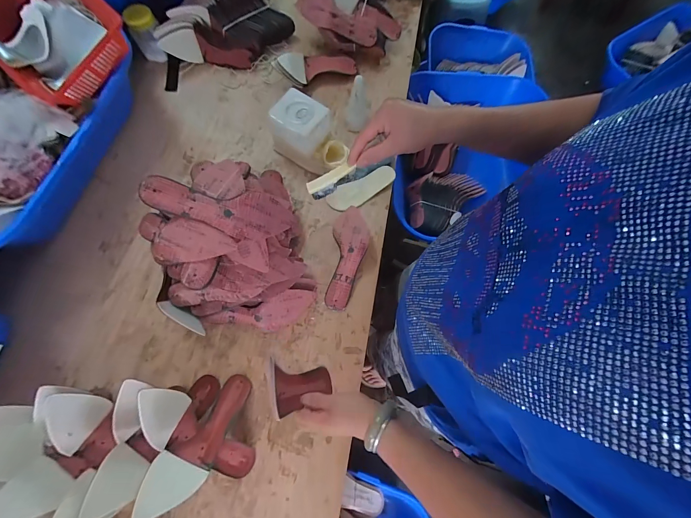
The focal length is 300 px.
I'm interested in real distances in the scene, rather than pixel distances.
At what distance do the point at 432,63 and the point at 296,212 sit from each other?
1.225m

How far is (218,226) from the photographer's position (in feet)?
1.638

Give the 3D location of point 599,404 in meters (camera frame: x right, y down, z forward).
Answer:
(0.132, 0.075, 0.157)

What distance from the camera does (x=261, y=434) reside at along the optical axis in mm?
603

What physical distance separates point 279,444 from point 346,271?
0.374 meters

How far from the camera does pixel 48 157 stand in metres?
0.575

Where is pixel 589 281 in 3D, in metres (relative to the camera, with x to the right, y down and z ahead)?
(0.149, 0.014, 0.185)

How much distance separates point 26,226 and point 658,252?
0.899 m

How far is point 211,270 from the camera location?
0.515 meters

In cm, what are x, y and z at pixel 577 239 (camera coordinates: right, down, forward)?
(15.1, -1.3, 19.8)

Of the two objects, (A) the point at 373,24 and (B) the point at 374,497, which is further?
(B) the point at 374,497

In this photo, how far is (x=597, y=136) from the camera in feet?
0.709

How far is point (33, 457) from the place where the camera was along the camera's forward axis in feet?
1.678

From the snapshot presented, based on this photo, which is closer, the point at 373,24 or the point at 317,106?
the point at 317,106

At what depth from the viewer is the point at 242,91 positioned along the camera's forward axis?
2.765ft

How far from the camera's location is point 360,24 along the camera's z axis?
2.680 feet

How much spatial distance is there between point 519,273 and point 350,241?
0.463 meters

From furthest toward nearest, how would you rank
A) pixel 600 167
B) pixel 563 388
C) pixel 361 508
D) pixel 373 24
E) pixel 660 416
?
pixel 361 508 → pixel 373 24 → pixel 600 167 → pixel 563 388 → pixel 660 416

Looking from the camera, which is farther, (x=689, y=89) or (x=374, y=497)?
(x=374, y=497)

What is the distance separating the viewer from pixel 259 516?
56.7 cm

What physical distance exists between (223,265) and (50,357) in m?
0.446

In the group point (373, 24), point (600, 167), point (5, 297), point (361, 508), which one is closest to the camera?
point (600, 167)

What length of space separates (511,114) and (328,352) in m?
0.533
